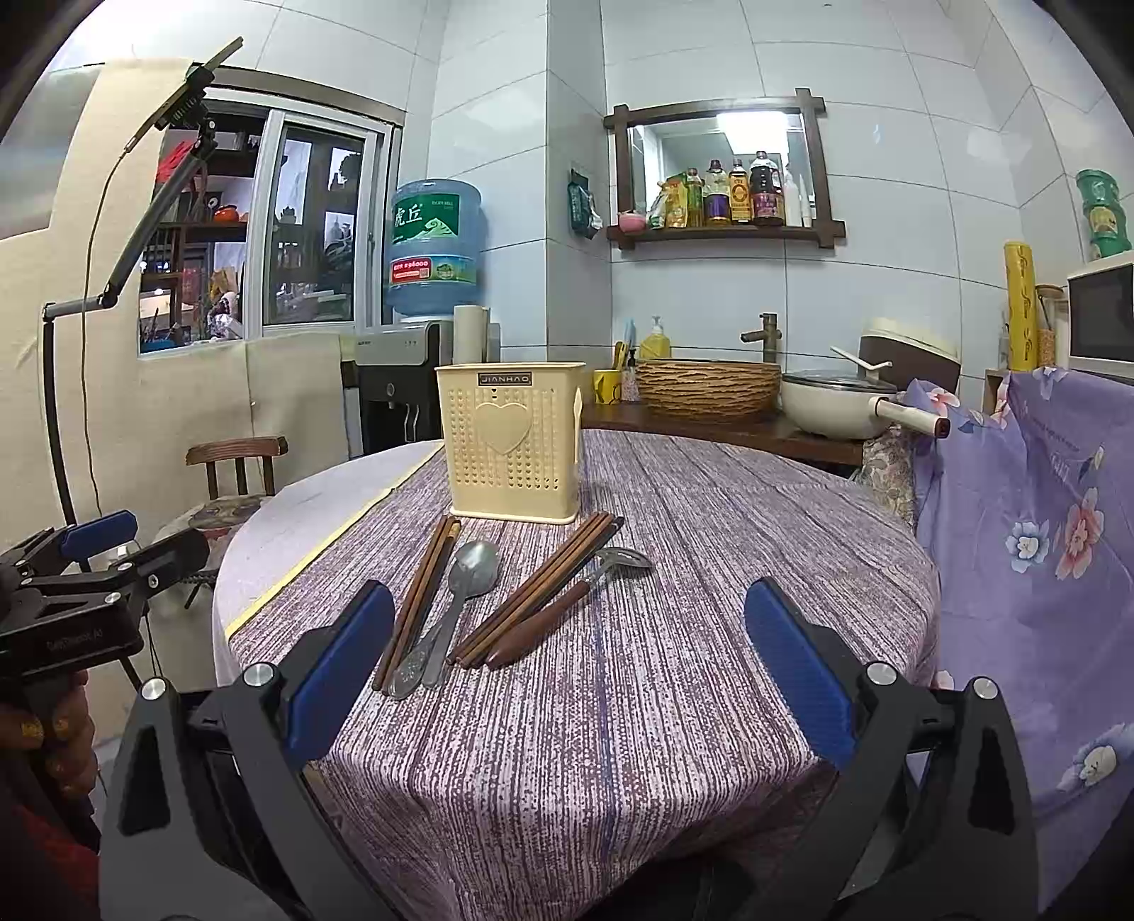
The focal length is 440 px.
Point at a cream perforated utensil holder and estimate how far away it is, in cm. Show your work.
Pixel: (509, 420)
Endpoints: (445, 443), (579, 443)
Size in the image = 579 − 445 = 134 px
True size ≈ 13.5 cm
Depth = focal length × true size / size in the image = 440 × 13.5 / 134 = 44.3 cm
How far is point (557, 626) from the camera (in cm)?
26.6
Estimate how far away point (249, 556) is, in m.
0.325
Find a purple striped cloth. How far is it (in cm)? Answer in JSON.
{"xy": [517, 791], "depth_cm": 14.1}
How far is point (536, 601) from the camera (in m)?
0.287
